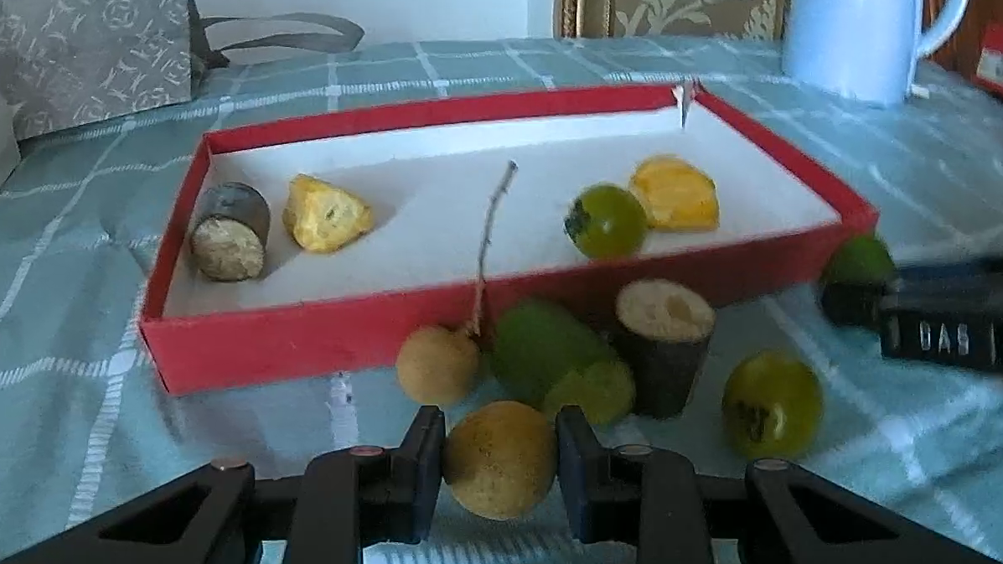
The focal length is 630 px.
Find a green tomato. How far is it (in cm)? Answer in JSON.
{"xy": [605, 222], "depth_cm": 26.4}
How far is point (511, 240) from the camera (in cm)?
29.3
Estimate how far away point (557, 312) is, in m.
0.205
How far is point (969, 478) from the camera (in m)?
0.166
